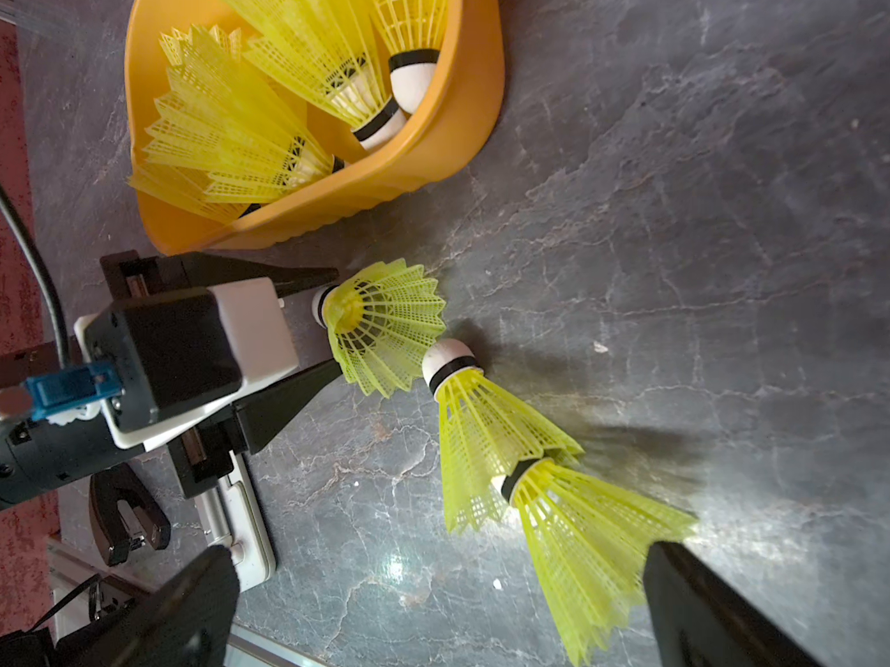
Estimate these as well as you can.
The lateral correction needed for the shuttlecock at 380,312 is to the left.
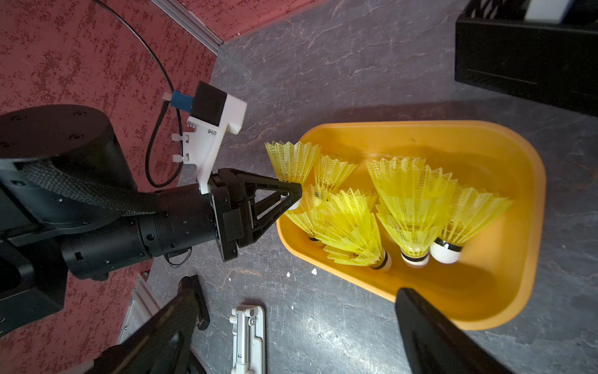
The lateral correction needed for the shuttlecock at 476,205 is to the right.
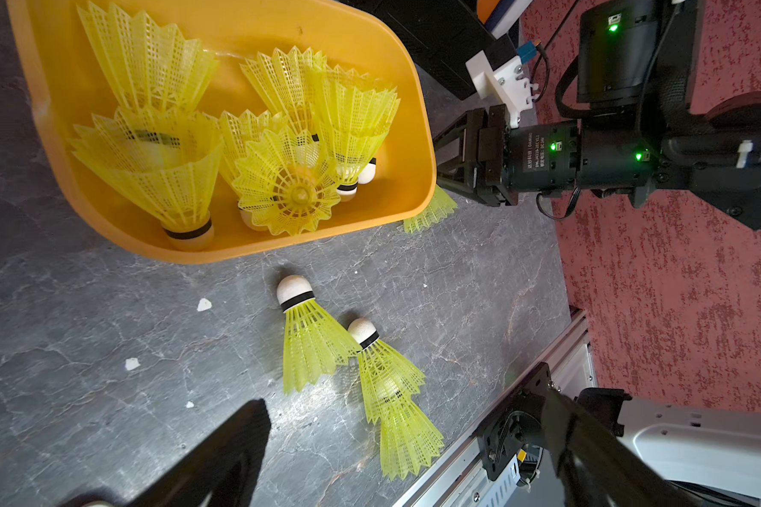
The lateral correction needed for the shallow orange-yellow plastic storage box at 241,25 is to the left.
